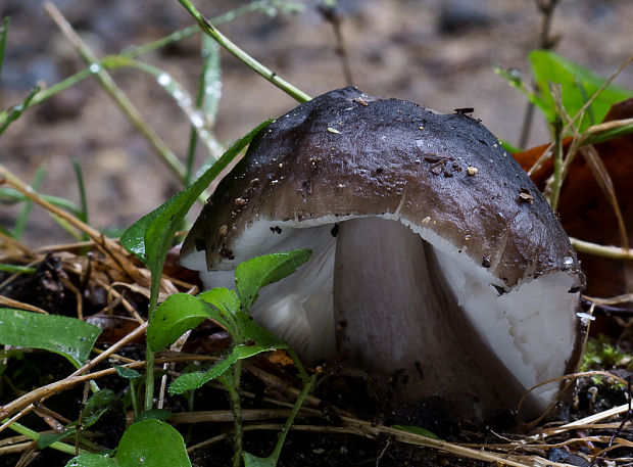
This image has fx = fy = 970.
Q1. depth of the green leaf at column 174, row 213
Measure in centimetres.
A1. Looks like 17.3 cm.

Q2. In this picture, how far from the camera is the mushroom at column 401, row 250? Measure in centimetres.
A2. It's about 19.9 cm away.

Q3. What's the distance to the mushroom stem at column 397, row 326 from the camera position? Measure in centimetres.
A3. About 20.1 cm.

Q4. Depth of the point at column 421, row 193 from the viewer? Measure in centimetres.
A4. About 16.8 cm from the camera.

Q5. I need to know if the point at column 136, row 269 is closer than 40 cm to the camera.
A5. yes

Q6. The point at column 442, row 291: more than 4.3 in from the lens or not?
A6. yes

